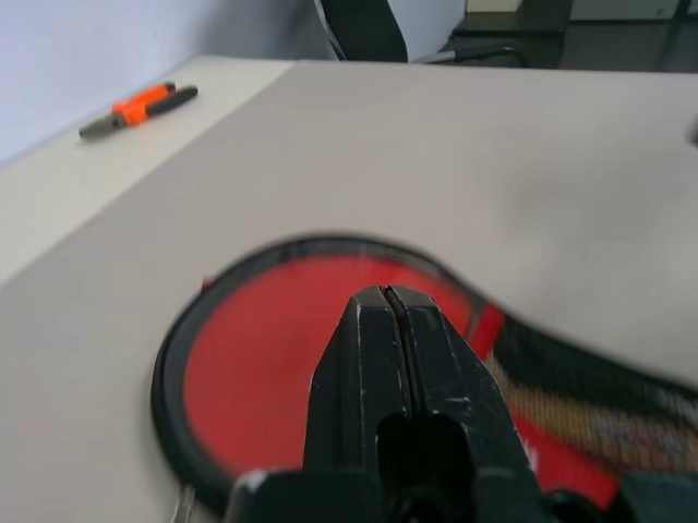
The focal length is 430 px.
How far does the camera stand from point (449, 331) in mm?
74

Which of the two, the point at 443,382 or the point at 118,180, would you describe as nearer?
the point at 443,382

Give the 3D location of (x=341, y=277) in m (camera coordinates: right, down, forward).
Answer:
(-0.004, 0.008, 0.268)

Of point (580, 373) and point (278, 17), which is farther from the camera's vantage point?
point (278, 17)

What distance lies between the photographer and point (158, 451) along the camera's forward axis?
0.667ft

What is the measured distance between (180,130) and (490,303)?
1.358 feet

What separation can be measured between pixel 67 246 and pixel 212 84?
0.357 m

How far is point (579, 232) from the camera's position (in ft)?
0.940

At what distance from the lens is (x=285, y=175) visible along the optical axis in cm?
38.6

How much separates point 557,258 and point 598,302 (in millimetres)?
39

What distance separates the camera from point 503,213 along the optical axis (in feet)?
1.014

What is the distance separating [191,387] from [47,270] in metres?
0.188

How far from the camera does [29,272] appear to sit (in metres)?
0.324

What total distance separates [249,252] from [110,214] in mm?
157

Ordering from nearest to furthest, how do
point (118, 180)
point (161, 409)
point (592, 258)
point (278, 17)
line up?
point (161, 409)
point (592, 258)
point (118, 180)
point (278, 17)

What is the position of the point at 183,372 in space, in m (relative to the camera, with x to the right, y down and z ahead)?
(-0.088, 0.058, 0.229)

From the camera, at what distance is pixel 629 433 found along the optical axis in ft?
0.586

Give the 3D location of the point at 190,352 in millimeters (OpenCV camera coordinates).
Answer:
(-87, 49, 237)

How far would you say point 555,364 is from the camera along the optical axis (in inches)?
8.07

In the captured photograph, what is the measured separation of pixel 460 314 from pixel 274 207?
18.1cm

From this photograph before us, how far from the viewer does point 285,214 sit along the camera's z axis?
1.109ft

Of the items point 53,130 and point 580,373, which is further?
point 53,130

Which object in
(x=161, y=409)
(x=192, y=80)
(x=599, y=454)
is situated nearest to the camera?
(x=599, y=454)
